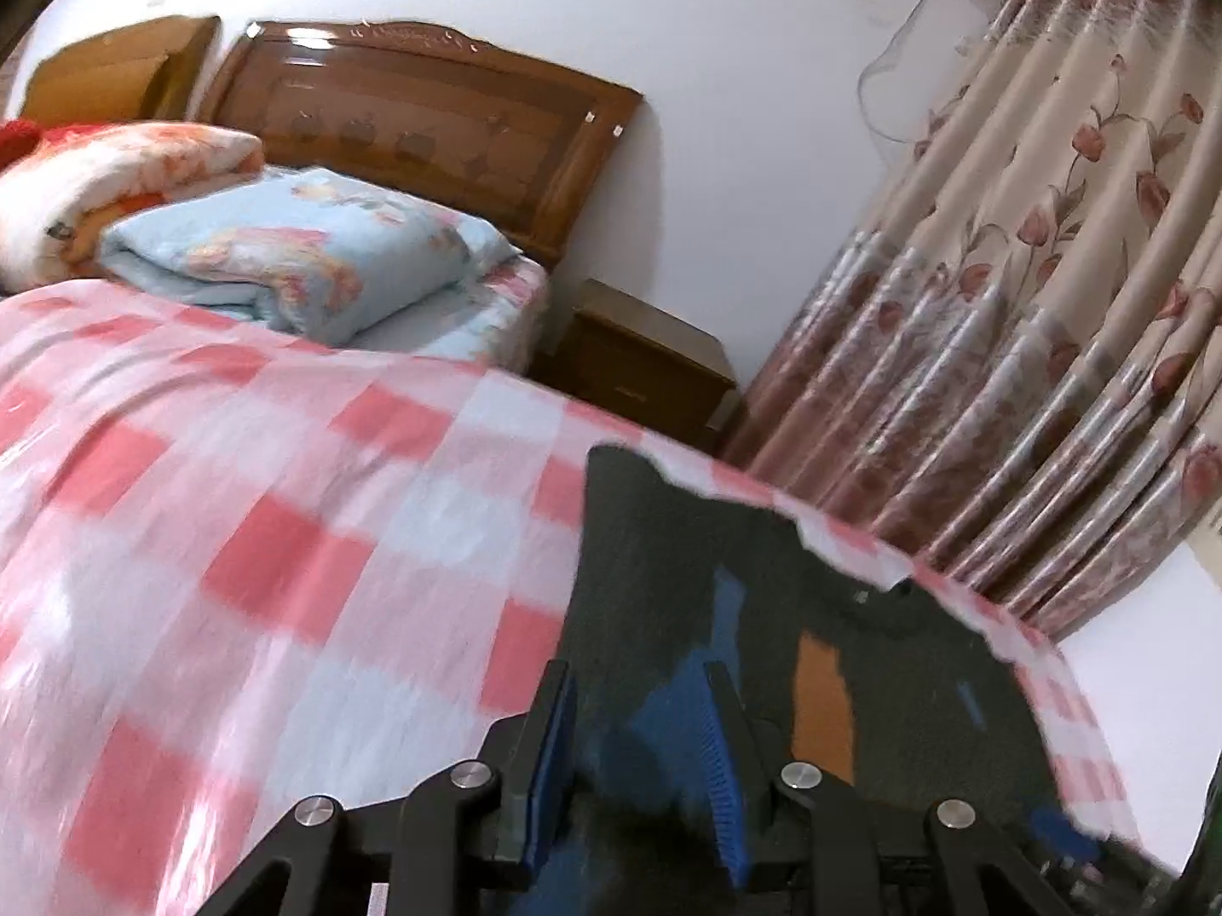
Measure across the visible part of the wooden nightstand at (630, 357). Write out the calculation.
True size ≈ 44.1 cm
Opposite edges: (566, 330), (722, 397)
Size in pixels = √((722 - 566)² + (397 - 330)²) = 170 px
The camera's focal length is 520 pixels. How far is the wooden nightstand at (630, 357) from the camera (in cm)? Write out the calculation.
Distance = focal length · true size / size in pixels = 520 · 44.1 / 170 = 134.9 cm
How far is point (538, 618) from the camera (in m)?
0.20
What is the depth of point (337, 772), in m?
0.12
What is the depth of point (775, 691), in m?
0.20
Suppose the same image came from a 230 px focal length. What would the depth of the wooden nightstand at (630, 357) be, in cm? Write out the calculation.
Distance = focal length · true size / size in pixels = 230 · 44.1 / 170 = 59.7 cm
